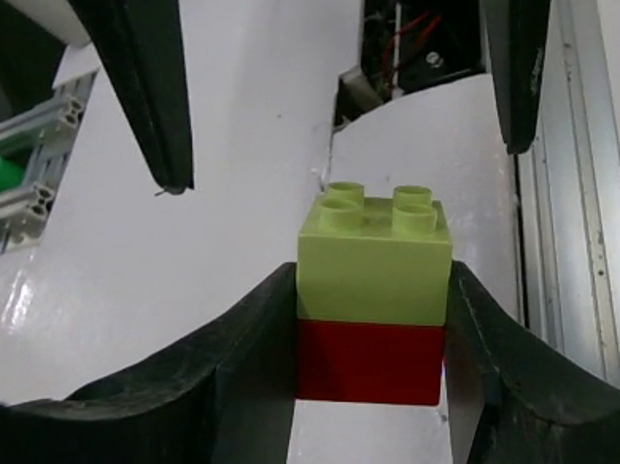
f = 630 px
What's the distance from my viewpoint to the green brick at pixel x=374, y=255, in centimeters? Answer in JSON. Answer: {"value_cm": 12.6}
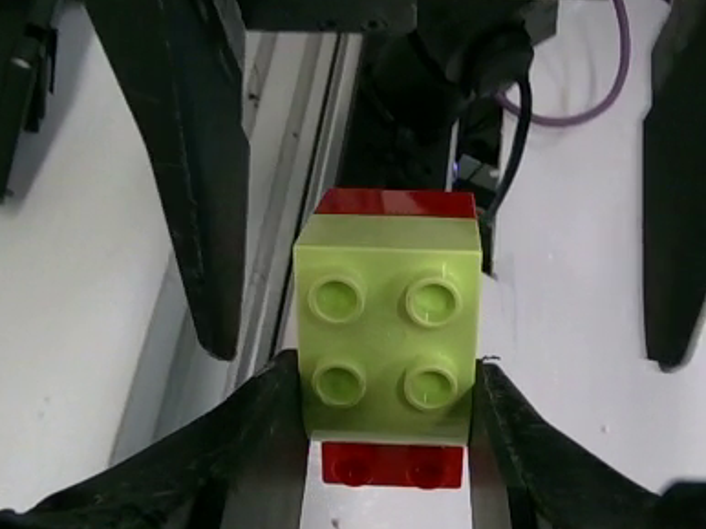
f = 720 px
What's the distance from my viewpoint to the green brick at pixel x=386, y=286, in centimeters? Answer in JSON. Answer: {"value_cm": 12.3}
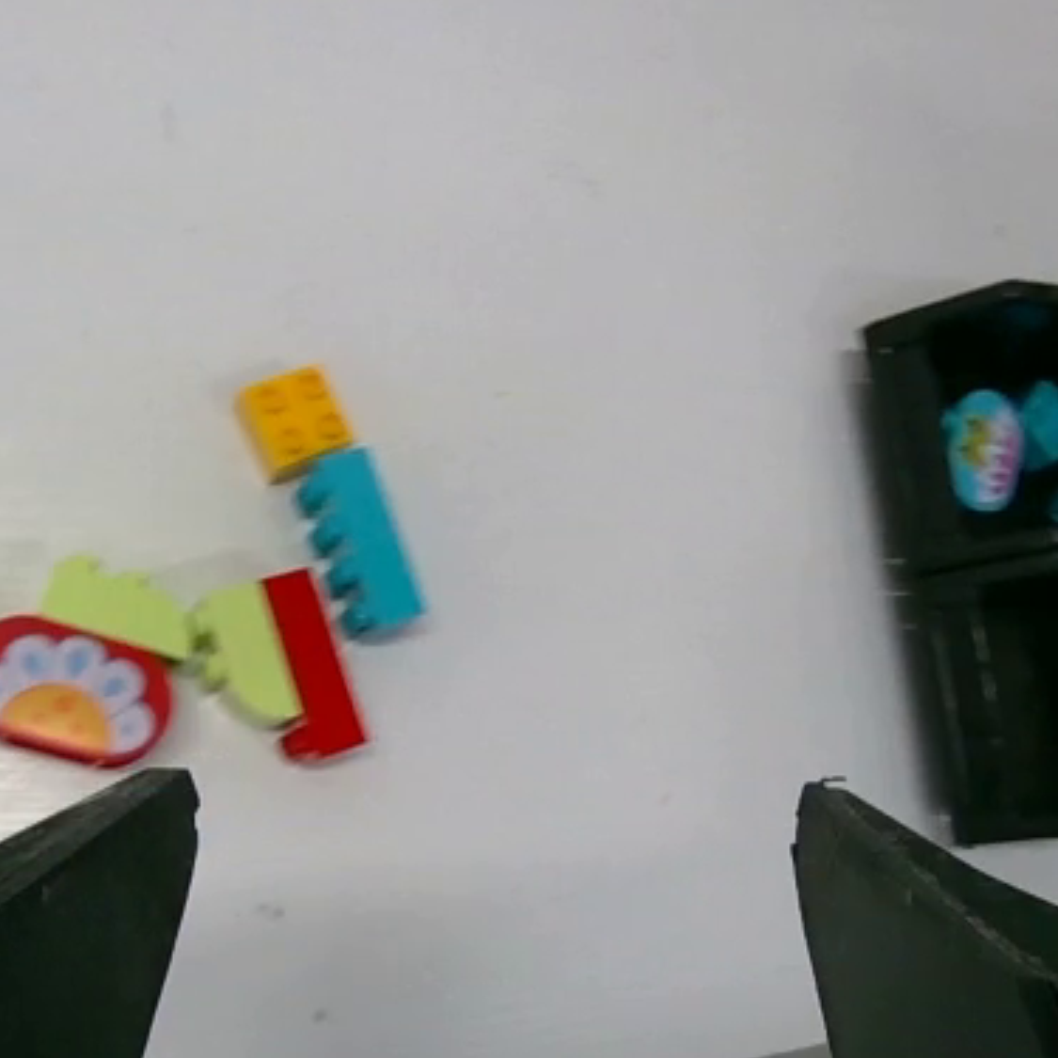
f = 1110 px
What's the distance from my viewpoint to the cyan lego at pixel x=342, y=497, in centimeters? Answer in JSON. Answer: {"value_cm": 38.5}
